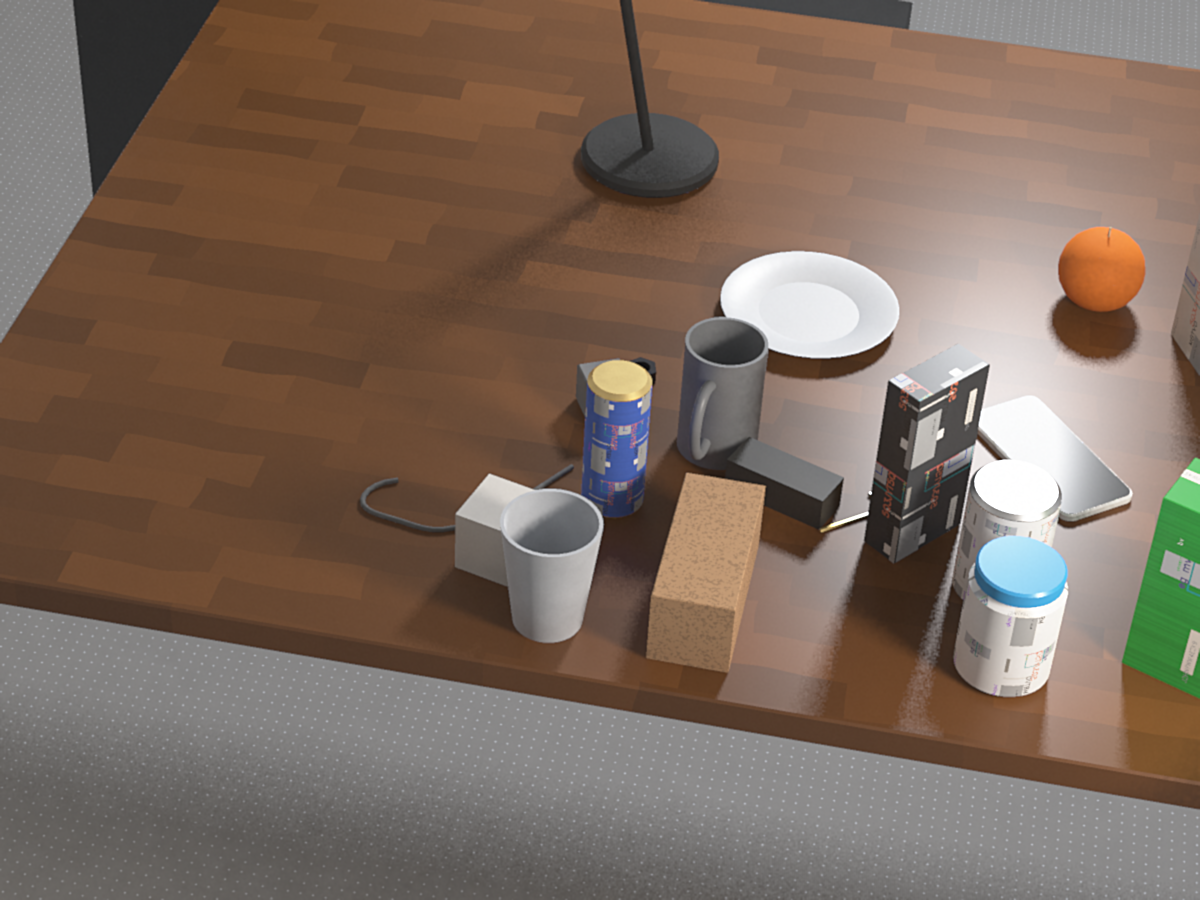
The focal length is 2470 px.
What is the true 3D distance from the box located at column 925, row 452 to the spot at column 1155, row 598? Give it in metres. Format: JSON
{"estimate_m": 0.22}
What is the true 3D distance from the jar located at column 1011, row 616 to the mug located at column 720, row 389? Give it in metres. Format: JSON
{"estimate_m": 0.34}
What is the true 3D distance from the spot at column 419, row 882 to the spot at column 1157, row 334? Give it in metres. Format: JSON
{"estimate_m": 1.15}
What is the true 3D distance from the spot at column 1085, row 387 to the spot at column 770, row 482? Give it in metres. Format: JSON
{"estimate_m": 0.35}
